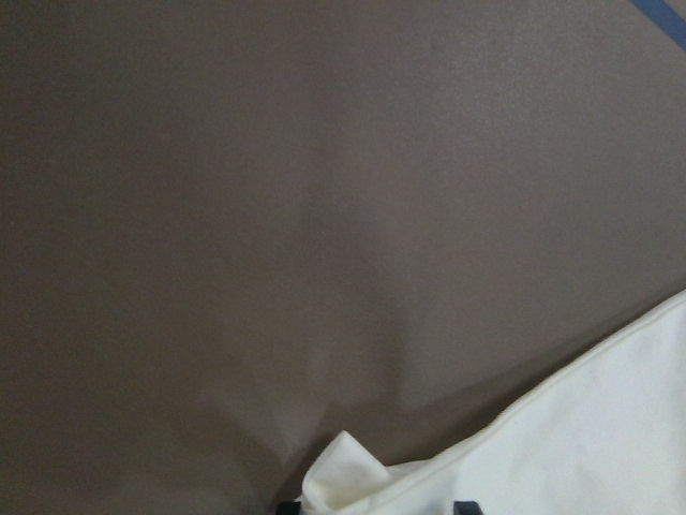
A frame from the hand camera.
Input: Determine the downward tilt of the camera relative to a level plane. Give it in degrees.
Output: 72 degrees.
